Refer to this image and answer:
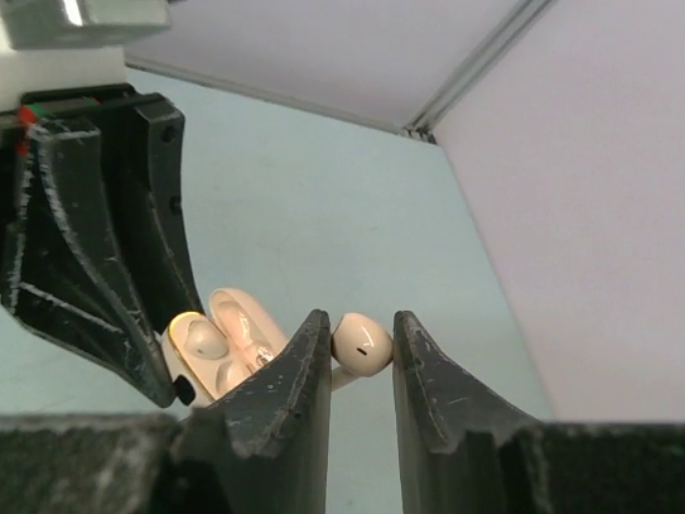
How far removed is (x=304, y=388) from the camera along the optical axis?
93 mm

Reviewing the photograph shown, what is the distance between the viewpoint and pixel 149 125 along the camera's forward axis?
224 millimetres

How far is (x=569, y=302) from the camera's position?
0.78 meters

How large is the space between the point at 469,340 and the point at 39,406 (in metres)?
0.53

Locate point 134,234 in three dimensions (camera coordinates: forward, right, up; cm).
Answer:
(25.0, -9.4, 1.0)

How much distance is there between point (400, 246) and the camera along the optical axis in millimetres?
791

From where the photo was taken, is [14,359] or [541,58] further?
[541,58]

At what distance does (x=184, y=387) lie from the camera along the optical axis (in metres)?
0.23

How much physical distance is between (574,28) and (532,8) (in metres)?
0.08

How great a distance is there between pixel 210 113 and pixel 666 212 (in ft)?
1.99

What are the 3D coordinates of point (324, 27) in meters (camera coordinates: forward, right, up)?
(0.812, -0.026, 0.343)

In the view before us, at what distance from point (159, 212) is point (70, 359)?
0.983 feet

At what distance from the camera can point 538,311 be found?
0.82 m

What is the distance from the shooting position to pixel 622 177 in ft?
2.39

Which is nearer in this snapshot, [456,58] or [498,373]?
[498,373]

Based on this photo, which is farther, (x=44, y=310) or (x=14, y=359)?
(x=14, y=359)

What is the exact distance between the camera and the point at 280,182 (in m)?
0.73

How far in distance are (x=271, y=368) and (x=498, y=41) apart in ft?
3.02

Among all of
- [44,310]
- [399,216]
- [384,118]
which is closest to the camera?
[44,310]

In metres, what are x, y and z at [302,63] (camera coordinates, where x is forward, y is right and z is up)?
(0.863, -0.063, 0.306)

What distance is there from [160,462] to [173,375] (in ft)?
0.70

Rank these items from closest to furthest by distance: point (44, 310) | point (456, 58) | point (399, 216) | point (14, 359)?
1. point (44, 310)
2. point (14, 359)
3. point (399, 216)
4. point (456, 58)

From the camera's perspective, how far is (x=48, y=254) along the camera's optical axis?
9.03 inches
